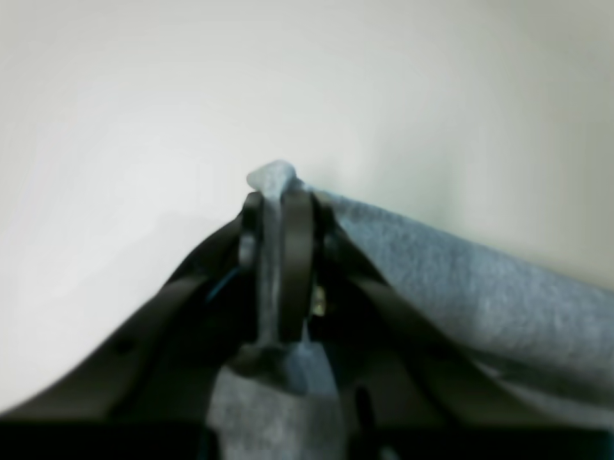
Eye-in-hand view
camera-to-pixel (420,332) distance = 0.069m
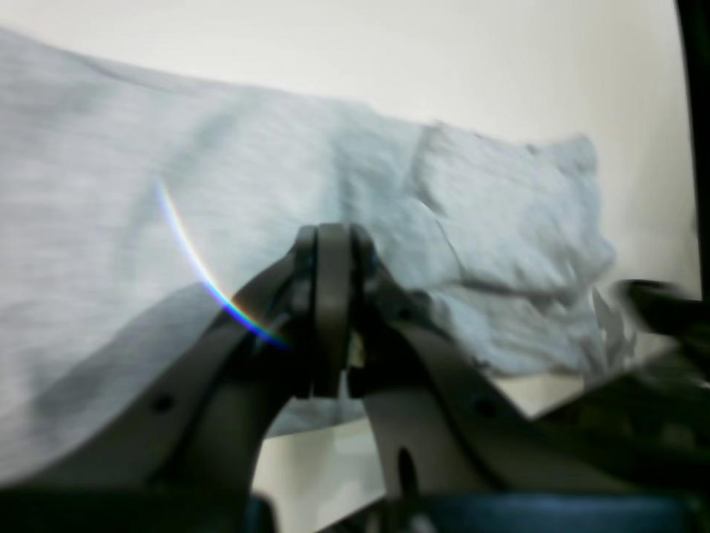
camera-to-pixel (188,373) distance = 0.069m
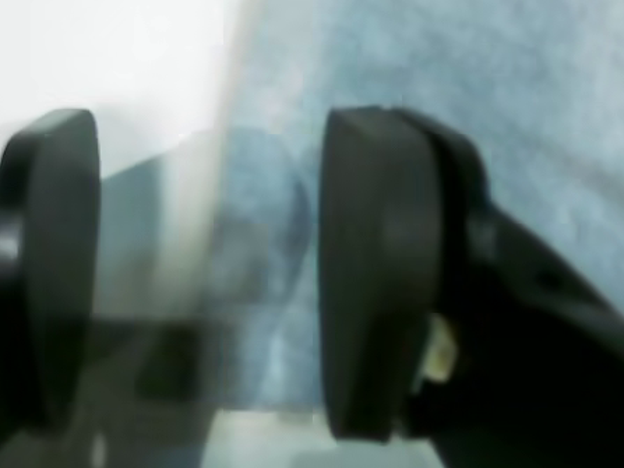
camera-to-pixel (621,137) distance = 0.168m
